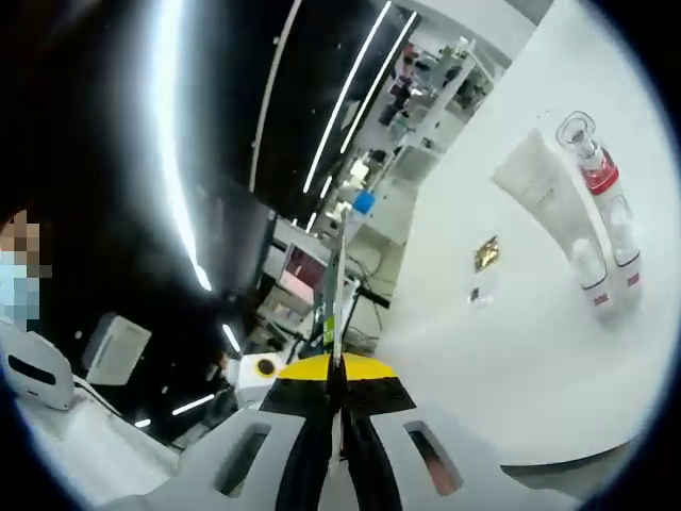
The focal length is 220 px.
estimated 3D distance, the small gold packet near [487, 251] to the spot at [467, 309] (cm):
12
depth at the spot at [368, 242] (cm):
360
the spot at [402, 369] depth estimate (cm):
43
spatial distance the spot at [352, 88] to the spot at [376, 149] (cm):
142
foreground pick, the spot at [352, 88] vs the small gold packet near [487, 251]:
small gold packet near [487, 251]
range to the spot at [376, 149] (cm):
433
